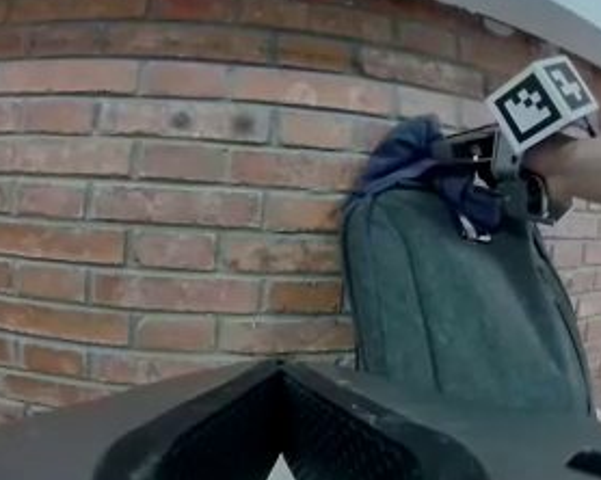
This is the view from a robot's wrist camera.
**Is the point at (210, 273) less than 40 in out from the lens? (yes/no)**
Yes

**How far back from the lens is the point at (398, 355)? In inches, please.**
10.6 in

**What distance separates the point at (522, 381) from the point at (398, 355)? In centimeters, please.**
11.5 cm

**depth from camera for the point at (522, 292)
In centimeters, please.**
31.4 cm

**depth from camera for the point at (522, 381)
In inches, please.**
9.9 in

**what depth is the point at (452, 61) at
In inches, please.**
18.4 in

